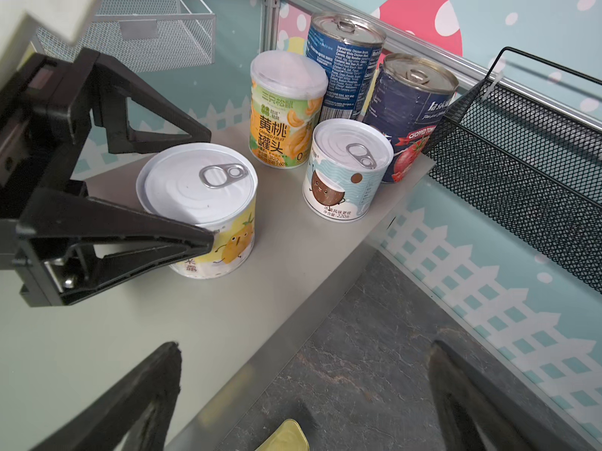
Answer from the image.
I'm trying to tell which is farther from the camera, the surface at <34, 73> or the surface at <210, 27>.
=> surface at <210, 27>
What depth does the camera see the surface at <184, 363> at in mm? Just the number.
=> 161
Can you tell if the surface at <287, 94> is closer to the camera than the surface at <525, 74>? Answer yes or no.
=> yes
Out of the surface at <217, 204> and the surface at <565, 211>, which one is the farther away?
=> surface at <565, 211>
